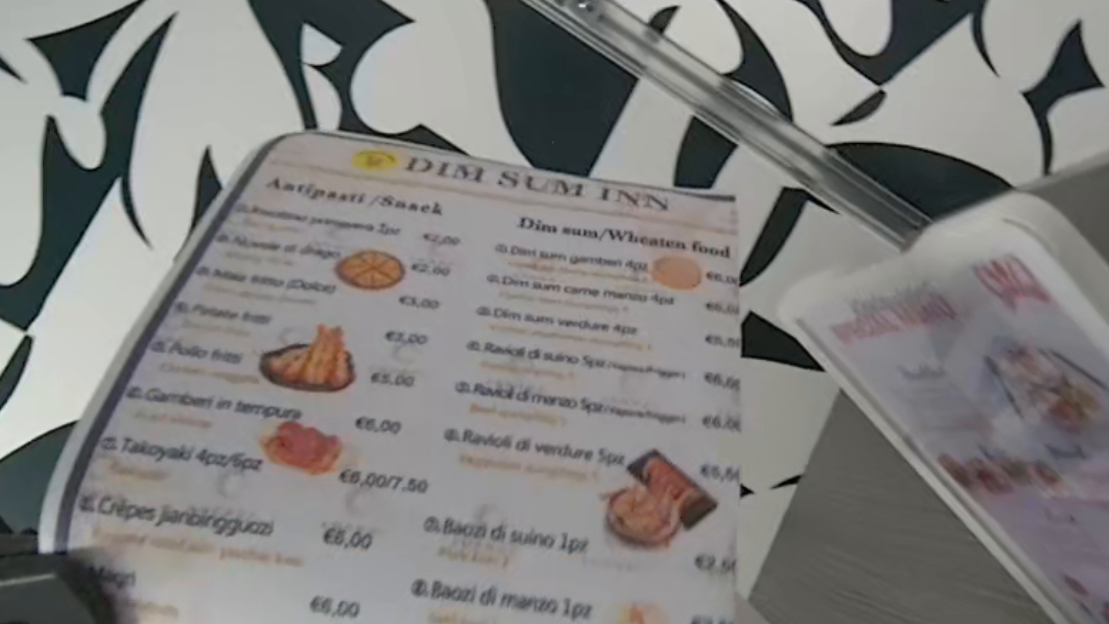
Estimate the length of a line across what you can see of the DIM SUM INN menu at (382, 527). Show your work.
Real size: about 13.8 cm
Opposite edges: (59, 474), (734, 585)
Size in pixels = sqrt((734 - 59)^2 + (585 - 474)^2) = 684 px
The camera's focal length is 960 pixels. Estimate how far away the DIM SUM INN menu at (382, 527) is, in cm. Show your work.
Depth = focal length * real size / size in pixels = 960 * 13.8 / 684 = 19.4 cm
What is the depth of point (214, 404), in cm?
20.6
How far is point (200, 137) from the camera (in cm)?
82.0
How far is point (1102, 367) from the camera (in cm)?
25.6
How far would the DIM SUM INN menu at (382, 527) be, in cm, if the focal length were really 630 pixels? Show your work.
Depth = focal length * real size / size in pixels = 630 * 13.8 / 684 = 12.7 cm
